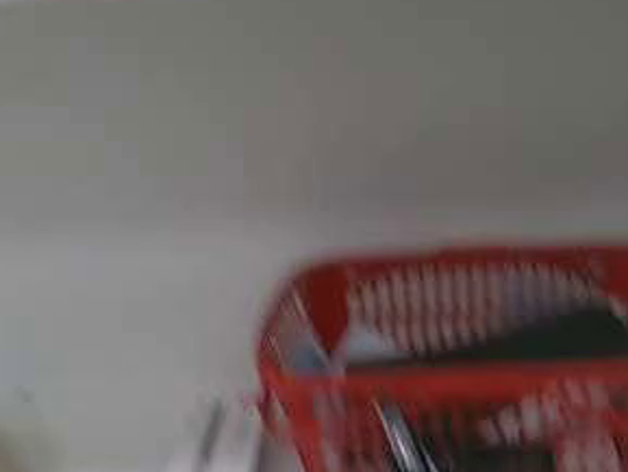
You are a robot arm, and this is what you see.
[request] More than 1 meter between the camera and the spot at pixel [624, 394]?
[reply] No
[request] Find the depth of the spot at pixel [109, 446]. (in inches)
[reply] Approximately 23.6 inches
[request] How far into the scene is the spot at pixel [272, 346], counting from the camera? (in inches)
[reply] Approximately 19.3 inches
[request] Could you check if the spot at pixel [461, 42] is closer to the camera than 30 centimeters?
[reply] No
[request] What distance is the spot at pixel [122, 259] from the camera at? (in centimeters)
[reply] Approximately 62.0 centimeters
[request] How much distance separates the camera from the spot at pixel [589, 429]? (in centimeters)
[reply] Approximately 42.6 centimeters
